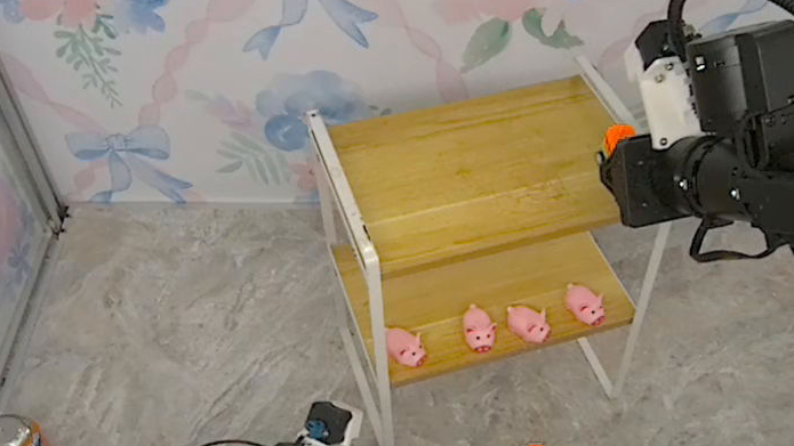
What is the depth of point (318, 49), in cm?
105.9
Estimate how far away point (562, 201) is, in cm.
77.5
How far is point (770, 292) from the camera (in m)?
1.13
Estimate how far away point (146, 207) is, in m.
1.23
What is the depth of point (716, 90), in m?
0.54
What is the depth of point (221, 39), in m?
1.05
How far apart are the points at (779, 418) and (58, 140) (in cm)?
100.1
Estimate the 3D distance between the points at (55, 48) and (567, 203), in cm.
68.5
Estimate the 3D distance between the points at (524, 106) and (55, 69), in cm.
61.2
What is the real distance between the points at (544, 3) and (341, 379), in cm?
51.5
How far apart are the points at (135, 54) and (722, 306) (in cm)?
81.8
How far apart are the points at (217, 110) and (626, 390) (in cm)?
64.0
